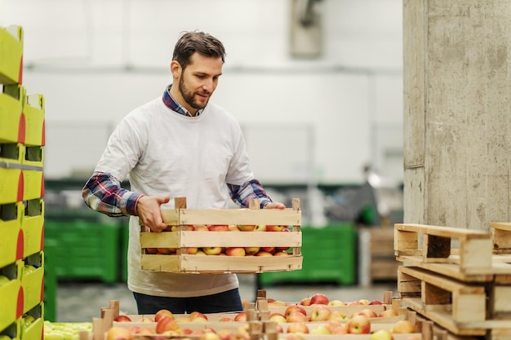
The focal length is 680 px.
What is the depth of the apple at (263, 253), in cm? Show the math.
Endpoints: (256, 254), (272, 254)
Physical size ≈ 7.0 cm
Size in pixels = 272 - 256 = 16 px
Distance = focal length · physical size / size in pixels = 680 · 7.0 / 16 = 297.5 cm
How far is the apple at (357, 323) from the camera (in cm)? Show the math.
Endpoints: (346, 324), (370, 324)
Physical size ≈ 8.9 cm
Size in pixels = 370 - 346 = 24 px
Distance = focal length · physical size / size in pixels = 680 · 8.9 / 24 = 252.2 cm
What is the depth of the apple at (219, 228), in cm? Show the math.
Endpoints: (207, 228), (228, 228)
Physical size ≈ 8.8 cm
Size in pixels = 228 - 207 = 21 px
Distance = focal length · physical size / size in pixels = 680 · 8.8 / 21 = 285.0 cm
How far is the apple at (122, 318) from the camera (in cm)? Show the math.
Endpoints: (114, 319), (130, 318)
Physical size ≈ 6.6 cm
Size in pixels = √((130 - 114)² + (319 - 318)²) = 16 px
Distance = focal length · physical size / size in pixels = 680 · 6.6 / 16 = 280.5 cm
